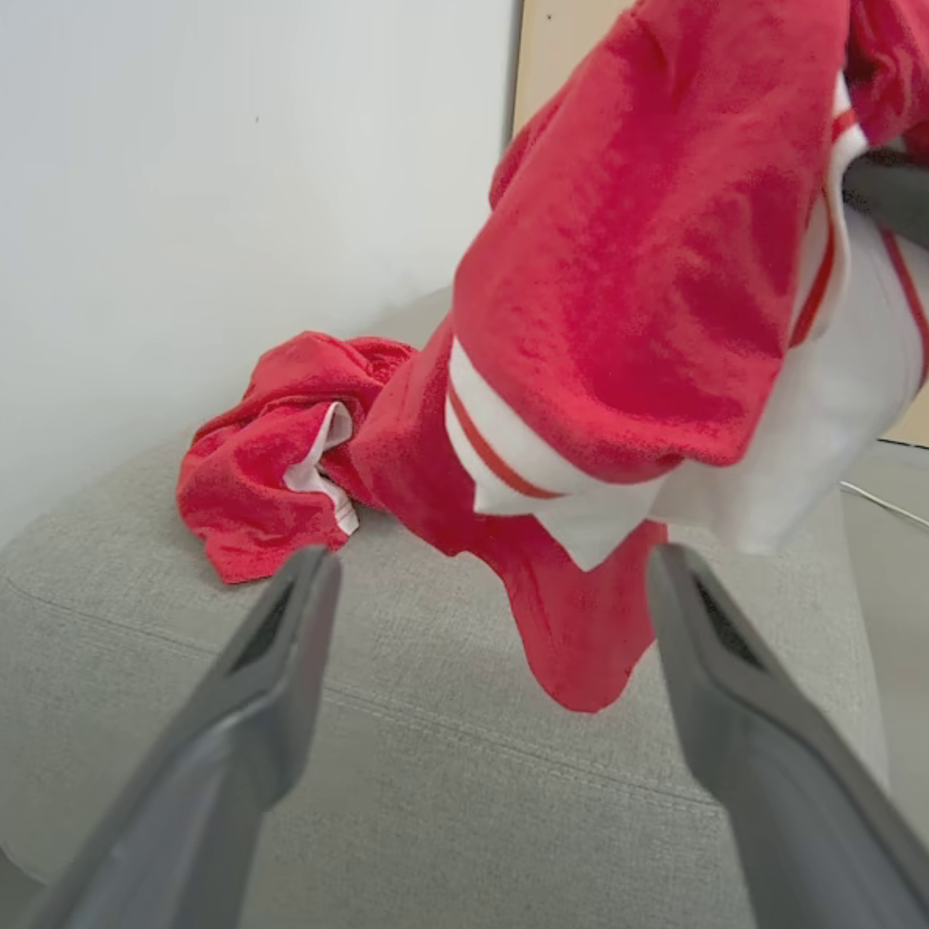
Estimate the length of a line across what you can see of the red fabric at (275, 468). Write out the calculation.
Actual size ≈ 15.7 cm
Edges: (235, 581), (323, 335)
Size in pixels = √((323 - 235)² + (581 - 335)²) = 261 px
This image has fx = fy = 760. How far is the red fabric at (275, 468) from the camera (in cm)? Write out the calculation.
Distance from the camera = focal length × actual size / size in pixels = 760 × 15.7 / 261 = 45.7 cm
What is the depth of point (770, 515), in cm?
19.8
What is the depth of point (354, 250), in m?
1.040
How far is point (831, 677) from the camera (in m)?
0.413
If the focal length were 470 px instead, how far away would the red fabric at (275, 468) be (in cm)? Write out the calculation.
Distance from the camera = focal length × actual size / size in pixels = 470 × 15.7 / 261 = 28.3 cm
